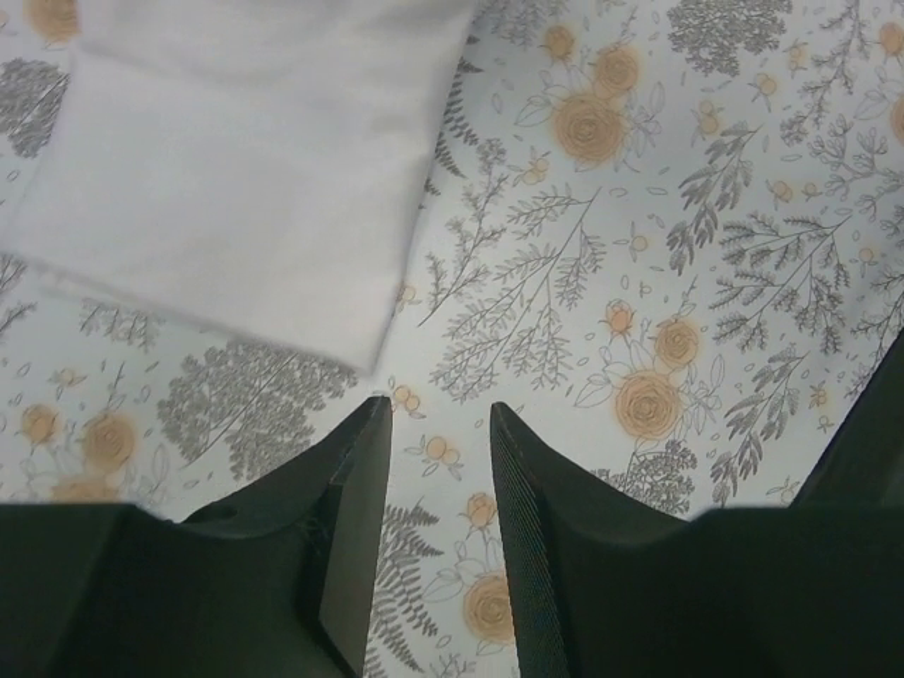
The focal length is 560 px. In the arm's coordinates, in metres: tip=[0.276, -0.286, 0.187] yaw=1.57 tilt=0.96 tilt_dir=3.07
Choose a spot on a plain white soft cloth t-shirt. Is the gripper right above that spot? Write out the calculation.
Plain white soft cloth t-shirt: pixel (233, 170)
Going straight down, the gripper lands at: (408, 399)
Error right in the image ~ -0.102 m
Error up in the image ~ 0.131 m
Image right, in the arm's axes = (cos(yaw), sin(yaw)) = (cos(1.57), sin(1.57)) = (0.001, 1.000)
Image up, in the arm's axes = (-sin(yaw), cos(yaw)) = (-1.000, 0.001)
Move = error right * image right + error up * image up = -0.102 * (0.001, 1.000) + 0.131 * (-1.000, 0.001) = (-0.131, -0.102) m
Goal = tip + move = (0.276, -0.286) + (-0.131, -0.102) = (0.145, -0.388) m
Distance to move = sqrt((-0.131)**2 + (-0.102)**2) = 0.166 m
Lined up (within 0.02 m)? 0.166 >= 0.02, so no
